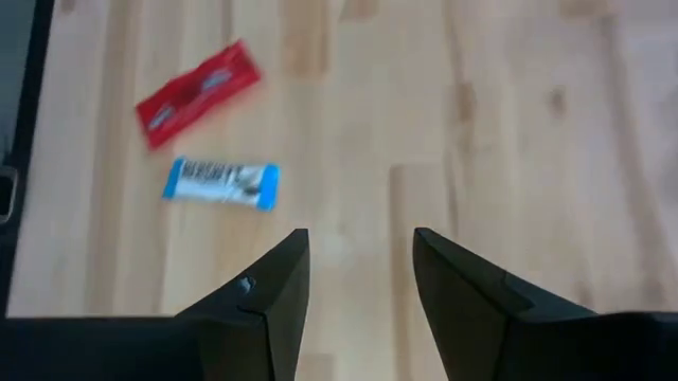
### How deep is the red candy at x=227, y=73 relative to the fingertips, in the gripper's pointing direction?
Roughly 0.207 metres ahead of the tips.

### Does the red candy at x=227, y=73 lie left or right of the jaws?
The answer is left.

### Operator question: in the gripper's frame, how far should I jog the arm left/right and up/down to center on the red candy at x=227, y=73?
Move the gripper 0.103 metres left and 0.044 metres up.

